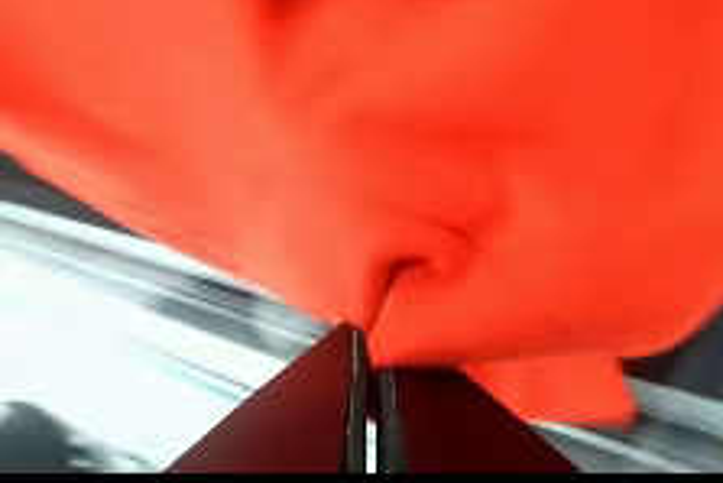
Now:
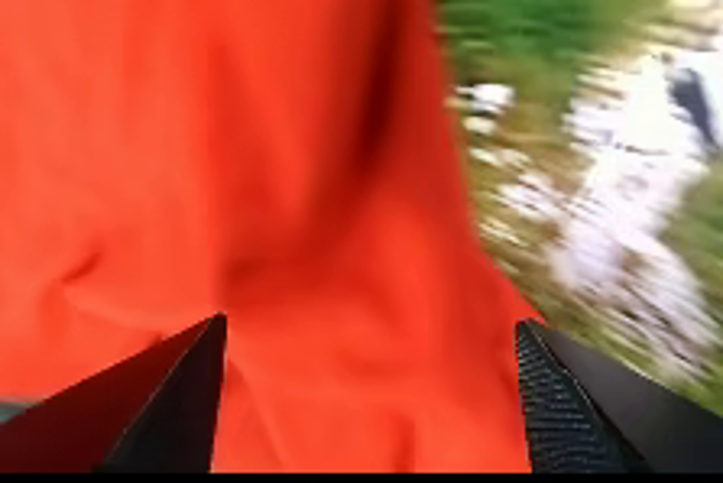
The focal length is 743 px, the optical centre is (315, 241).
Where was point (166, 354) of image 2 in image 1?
on the gripper
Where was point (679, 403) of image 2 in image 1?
on the gripper
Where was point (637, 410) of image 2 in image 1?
on the gripper
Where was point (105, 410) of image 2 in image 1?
on the gripper
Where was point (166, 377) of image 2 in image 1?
on the gripper
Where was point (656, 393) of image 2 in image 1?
on the gripper
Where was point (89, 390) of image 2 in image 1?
on the gripper
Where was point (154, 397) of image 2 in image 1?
on the gripper
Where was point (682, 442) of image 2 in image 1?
on the gripper
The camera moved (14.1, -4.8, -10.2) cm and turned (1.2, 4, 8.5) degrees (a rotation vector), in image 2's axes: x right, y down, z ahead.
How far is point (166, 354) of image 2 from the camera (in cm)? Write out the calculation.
Match in image 1: it moves with the camera, so can't triangulate
Depth by eye ≈ 14.5 cm
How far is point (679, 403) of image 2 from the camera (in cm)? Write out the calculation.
Match in image 1: it moves with the camera, so can't triangulate
Depth by eye ≈ 12.5 cm
